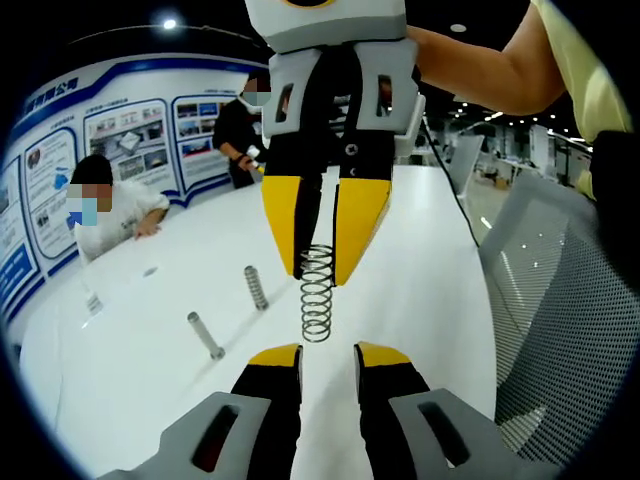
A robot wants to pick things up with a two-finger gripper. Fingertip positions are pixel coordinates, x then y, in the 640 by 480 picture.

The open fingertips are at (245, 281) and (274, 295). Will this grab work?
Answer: Yes

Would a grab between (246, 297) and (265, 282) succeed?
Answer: Yes

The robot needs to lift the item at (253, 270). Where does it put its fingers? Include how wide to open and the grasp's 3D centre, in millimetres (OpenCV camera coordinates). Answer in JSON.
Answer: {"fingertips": [[241, 305], [269, 276]], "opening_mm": 59, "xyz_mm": [-81, 52, 238]}

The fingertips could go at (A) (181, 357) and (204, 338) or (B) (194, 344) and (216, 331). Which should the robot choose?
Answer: B

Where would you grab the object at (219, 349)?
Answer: [[192, 342], [220, 333]]

